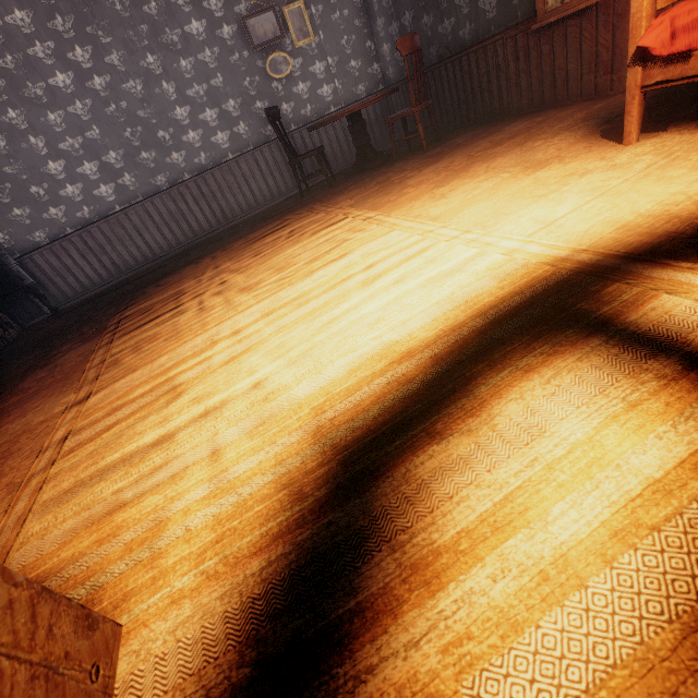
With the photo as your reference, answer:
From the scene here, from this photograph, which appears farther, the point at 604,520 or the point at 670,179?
the point at 670,179

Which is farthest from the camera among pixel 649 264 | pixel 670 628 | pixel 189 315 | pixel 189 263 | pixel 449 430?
pixel 189 263

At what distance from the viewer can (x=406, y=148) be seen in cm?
548

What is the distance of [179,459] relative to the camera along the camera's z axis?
50.5 inches

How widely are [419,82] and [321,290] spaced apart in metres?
3.89

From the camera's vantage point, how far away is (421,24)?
16.3 feet

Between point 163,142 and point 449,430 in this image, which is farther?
point 163,142

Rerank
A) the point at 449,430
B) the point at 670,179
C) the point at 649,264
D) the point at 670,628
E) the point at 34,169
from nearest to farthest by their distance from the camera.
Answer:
the point at 670,628
the point at 449,430
the point at 649,264
the point at 670,179
the point at 34,169

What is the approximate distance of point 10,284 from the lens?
4.90 metres

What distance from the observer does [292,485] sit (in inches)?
39.4

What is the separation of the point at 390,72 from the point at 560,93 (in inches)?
135

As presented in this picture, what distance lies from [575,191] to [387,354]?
1.55 meters

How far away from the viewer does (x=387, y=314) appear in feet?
5.09

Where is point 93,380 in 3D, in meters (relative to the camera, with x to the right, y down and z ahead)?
(-1.70, 0.21, 2.33)

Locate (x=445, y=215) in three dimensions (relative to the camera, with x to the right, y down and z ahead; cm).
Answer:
(67, -93, 244)

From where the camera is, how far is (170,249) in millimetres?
6074

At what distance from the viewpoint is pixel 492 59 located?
4262 mm

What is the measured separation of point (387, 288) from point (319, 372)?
0.62 meters

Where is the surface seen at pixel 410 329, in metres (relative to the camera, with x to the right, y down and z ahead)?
(0.25, -0.08, 1.40)

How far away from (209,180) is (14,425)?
16.3 feet

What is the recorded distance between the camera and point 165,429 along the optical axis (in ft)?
4.87

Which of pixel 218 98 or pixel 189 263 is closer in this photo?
pixel 189 263

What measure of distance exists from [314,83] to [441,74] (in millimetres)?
2184
